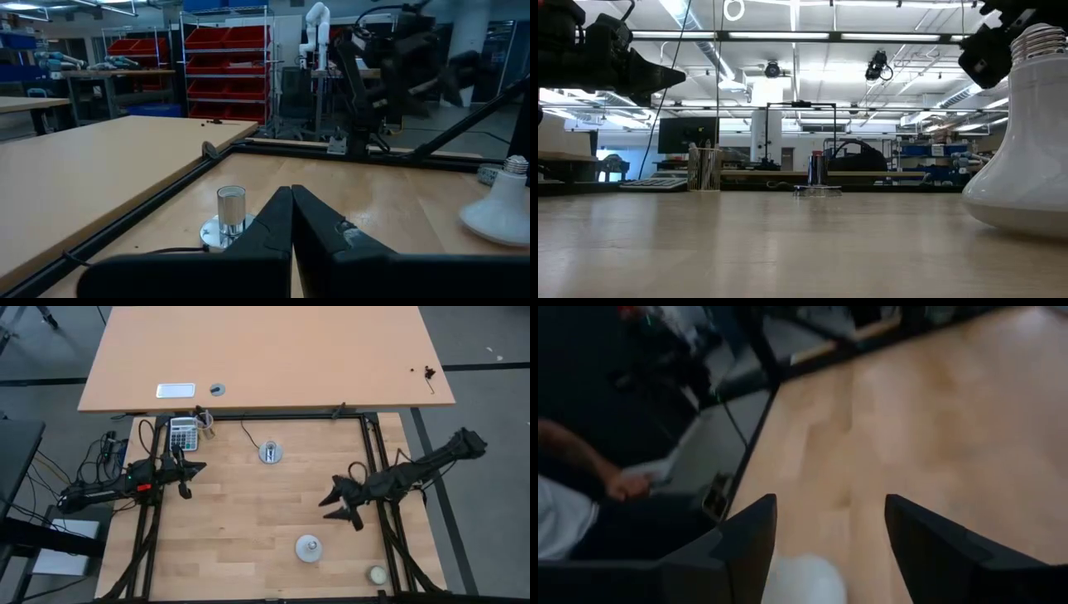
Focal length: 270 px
In the left-right direction, the globe at 804,583 is displaced from the claw by 12 millimeters to the left.
The gripper's remaining advance to be level with the globe at 804,583 is 129 millimeters.
